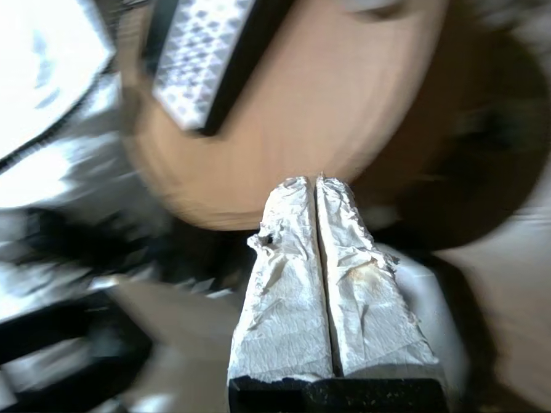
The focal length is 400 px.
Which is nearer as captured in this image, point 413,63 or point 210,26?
point 413,63

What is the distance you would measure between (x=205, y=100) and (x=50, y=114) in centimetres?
38.1

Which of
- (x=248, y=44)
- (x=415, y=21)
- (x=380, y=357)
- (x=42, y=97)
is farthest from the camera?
(x=42, y=97)

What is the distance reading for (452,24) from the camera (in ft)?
1.031

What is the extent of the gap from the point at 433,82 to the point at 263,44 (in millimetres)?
157

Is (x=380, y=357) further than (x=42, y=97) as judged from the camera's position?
No

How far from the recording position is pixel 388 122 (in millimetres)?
320

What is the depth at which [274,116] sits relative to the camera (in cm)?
39.6

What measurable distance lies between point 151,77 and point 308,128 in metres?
0.221

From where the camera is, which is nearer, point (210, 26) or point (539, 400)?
point (210, 26)

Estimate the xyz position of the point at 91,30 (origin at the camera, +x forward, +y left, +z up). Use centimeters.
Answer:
(61.0, 28.1, 26.9)

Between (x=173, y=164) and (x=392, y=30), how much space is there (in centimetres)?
28.2

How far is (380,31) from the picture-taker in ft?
1.045

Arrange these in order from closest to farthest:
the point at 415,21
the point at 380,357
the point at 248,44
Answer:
1. the point at 380,357
2. the point at 415,21
3. the point at 248,44

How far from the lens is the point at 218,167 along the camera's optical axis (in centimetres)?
44.5

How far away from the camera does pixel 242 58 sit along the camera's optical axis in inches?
14.76

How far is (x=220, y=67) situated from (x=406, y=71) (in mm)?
173

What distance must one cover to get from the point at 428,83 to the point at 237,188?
8.43 inches

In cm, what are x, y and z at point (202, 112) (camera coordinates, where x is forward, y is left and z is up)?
(41.4, 7.6, 9.7)

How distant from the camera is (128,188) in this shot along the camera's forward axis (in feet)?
2.460

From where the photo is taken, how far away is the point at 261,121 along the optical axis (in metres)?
0.407

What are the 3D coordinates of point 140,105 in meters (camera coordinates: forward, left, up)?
(0.502, 0.170, 0.127)

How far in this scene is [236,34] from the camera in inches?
14.16
